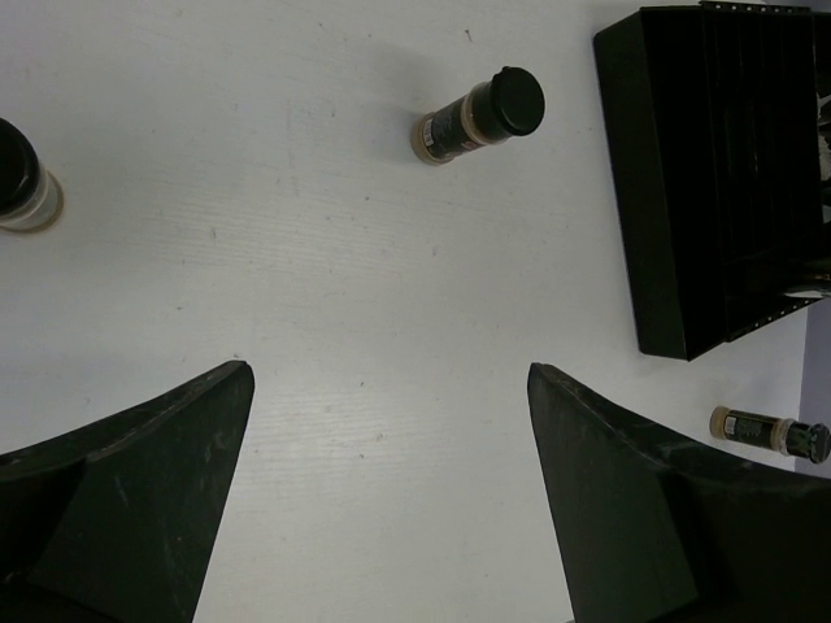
(1) How broad is the black-capped jar at [500, 109]? In centimeters, please. Reply in plain English.
Solution: roughly 3.5 centimetres
(2) Estimate the camera's range to the black-capped jar at [500, 109]. In centimeters, please. Reply in plain English.
Solution: It's roughly 30.3 centimetres from the lens.
